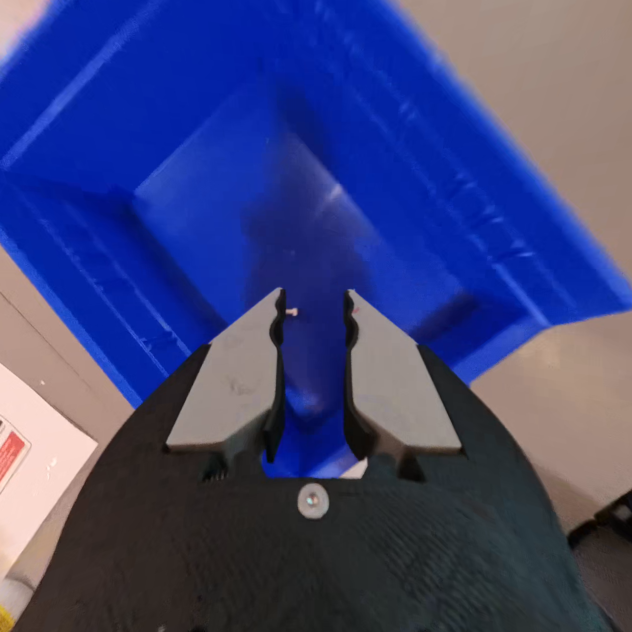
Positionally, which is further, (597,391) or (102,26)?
(597,391)

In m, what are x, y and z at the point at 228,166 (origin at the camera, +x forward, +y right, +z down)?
(0.226, -0.074, -0.128)

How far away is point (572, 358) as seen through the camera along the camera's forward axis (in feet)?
0.70

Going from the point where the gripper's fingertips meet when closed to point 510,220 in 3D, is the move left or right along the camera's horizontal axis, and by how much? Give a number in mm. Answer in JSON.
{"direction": "right", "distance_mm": 99}

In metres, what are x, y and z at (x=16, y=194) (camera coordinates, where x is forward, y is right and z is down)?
(0.157, -0.178, -0.072)

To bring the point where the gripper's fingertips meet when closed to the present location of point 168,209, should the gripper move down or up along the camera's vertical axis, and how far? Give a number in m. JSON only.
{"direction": "up", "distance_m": 0.079}

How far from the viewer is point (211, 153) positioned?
226 mm

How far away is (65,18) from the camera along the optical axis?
13.1 centimetres

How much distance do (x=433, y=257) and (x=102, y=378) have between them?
318 mm

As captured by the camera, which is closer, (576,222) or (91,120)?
(576,222)

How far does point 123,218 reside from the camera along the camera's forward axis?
232mm

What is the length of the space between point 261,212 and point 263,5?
0.13m

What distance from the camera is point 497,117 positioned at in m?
0.20

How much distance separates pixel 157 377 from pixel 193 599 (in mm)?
137

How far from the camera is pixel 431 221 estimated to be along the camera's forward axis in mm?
188

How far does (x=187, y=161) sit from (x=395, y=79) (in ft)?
0.59

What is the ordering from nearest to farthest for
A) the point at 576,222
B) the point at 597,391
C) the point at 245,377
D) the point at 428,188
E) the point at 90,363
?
the point at 245,377 → the point at 576,222 → the point at 428,188 → the point at 597,391 → the point at 90,363

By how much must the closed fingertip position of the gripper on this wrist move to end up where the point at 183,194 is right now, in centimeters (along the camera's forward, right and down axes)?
(7.9, -11.5, -9.1)

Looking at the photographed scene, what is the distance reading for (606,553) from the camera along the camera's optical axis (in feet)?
0.93

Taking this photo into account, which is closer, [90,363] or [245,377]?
[245,377]

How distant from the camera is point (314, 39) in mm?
161

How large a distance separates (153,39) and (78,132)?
0.07 meters

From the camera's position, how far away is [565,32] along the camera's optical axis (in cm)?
19.7

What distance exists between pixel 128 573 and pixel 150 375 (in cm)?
12.8

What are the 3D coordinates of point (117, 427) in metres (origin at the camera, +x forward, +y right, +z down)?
(0.254, -0.191, 0.107)

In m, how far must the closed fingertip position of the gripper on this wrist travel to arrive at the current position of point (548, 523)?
0.12

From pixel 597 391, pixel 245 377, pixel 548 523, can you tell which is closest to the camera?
pixel 548 523
